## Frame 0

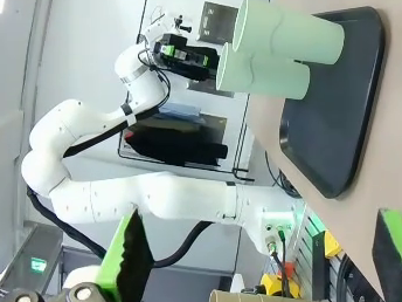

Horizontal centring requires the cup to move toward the left.
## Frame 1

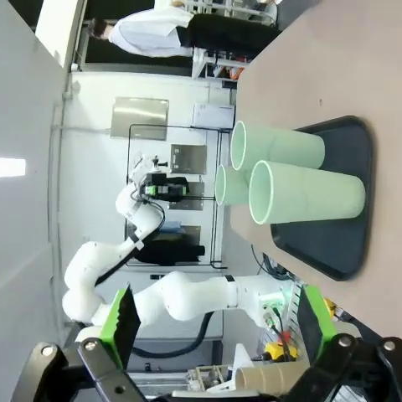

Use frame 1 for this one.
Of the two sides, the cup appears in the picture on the right.
